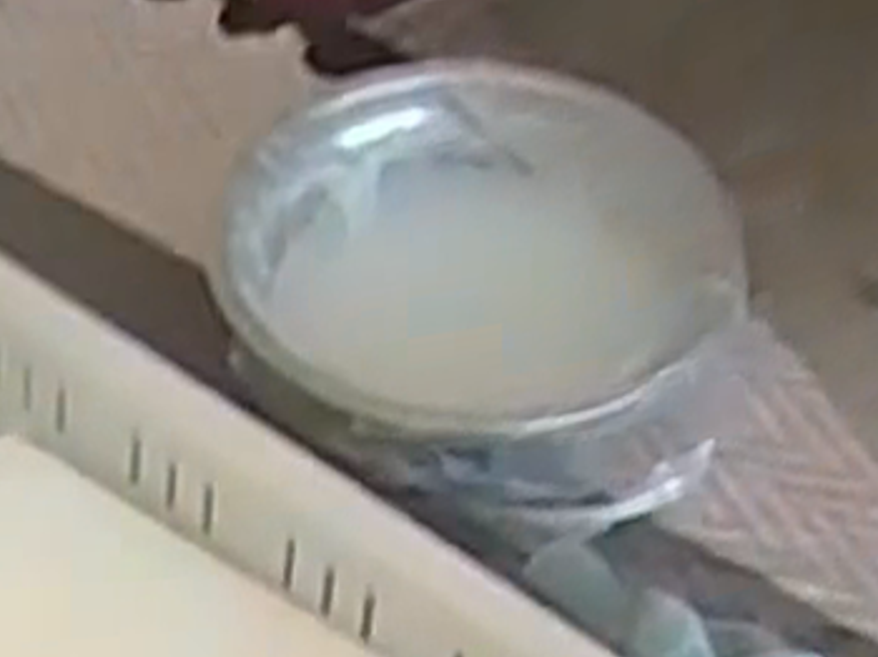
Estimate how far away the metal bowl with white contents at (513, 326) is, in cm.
64.6
